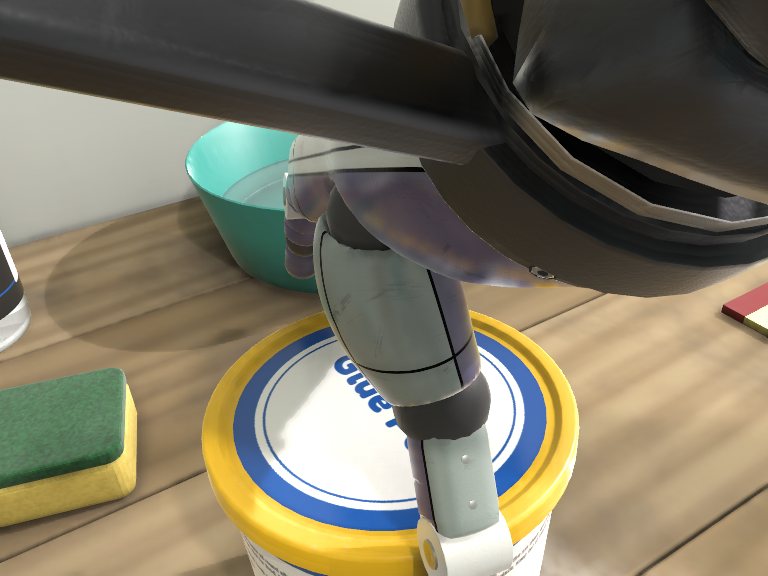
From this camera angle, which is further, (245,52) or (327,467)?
(327,467)

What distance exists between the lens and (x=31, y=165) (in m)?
0.534

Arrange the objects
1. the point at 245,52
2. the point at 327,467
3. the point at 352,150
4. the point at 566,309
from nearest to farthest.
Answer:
the point at 245,52 < the point at 352,150 < the point at 327,467 < the point at 566,309

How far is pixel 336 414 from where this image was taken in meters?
0.216

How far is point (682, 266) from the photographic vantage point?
0.268 feet

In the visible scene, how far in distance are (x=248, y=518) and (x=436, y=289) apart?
0.086 meters

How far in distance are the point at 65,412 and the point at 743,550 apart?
0.314 m

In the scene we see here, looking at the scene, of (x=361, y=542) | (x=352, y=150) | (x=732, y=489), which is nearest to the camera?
(x=352, y=150)

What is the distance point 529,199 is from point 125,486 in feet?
0.996

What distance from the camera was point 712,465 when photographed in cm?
33.2

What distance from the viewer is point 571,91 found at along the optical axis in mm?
61

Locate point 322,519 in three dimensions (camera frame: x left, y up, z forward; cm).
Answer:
(1.6, -6.1, 18.2)

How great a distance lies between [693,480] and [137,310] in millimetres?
348

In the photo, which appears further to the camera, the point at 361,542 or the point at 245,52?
the point at 361,542

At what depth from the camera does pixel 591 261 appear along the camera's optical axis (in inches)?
3.30

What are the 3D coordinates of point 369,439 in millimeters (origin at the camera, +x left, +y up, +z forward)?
(4, -45, 206)

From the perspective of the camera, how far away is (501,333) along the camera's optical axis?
246mm

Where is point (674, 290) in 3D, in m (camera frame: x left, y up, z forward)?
(-0.038, 0.000, 0.091)

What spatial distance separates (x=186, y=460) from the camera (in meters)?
0.351

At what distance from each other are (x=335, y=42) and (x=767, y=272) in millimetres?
480

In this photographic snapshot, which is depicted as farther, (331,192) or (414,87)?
(331,192)

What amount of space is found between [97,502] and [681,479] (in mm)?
275

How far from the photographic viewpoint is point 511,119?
0.257 ft
